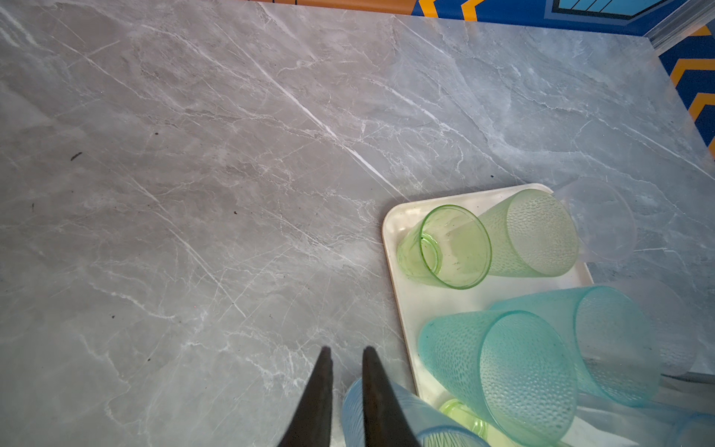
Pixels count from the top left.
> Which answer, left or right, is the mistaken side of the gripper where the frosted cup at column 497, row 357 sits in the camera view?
left
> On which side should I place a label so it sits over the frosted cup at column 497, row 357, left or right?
right
